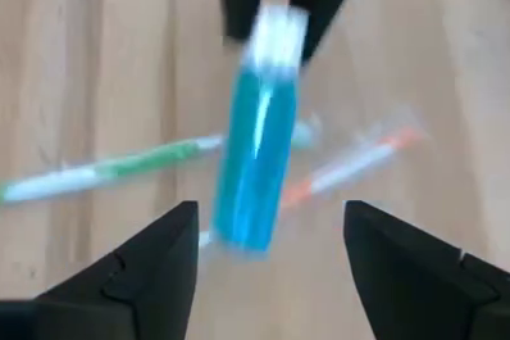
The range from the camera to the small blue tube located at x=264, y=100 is 15 cm.
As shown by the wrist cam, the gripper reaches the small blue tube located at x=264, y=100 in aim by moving up.
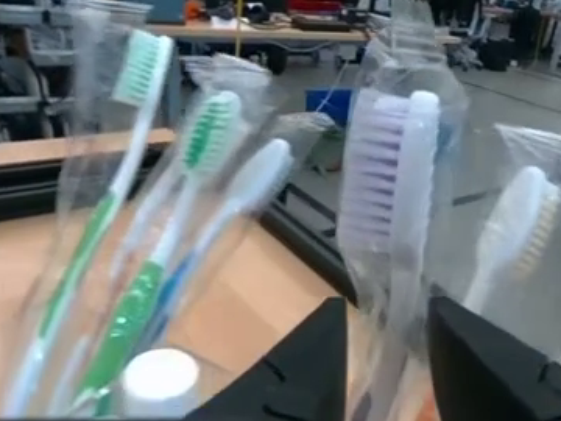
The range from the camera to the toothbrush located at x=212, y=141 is 16 cm.
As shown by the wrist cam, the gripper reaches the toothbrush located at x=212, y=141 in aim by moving up.
